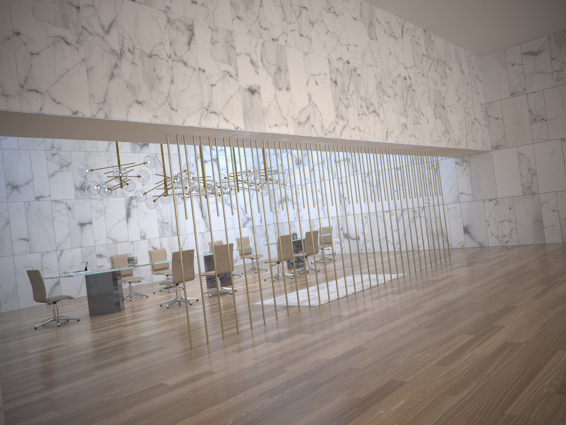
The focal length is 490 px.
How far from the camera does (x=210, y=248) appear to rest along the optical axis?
1242 centimetres

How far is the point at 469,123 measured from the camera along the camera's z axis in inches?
467

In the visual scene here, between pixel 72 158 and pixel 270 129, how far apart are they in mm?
8149

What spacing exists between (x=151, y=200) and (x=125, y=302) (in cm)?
227

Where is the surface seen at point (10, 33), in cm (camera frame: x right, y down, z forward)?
(-230, -151, 414)

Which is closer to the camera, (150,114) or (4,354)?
(150,114)

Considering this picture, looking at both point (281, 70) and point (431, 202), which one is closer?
point (281, 70)

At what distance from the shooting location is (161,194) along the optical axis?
11002 mm

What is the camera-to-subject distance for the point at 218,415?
11.4ft

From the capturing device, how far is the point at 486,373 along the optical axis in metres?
3.69

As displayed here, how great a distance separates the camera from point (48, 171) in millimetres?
12178

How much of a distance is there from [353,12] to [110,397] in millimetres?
7000

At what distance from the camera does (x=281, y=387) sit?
155 inches

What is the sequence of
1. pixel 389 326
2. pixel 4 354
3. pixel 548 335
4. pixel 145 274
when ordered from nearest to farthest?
pixel 548 335, pixel 389 326, pixel 4 354, pixel 145 274

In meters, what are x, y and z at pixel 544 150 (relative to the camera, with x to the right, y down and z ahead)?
(6.41, -1.51, 12.01)

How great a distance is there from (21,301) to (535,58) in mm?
13612

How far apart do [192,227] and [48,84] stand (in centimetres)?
1111

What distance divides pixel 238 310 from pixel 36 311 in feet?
18.0

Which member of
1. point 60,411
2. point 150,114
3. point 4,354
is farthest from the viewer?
point 4,354

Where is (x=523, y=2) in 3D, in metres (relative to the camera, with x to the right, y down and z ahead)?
(4.70, -4.09, 9.56)

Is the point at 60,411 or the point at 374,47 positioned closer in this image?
the point at 60,411

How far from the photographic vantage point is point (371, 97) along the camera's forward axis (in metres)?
8.49

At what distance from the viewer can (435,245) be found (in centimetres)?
1402
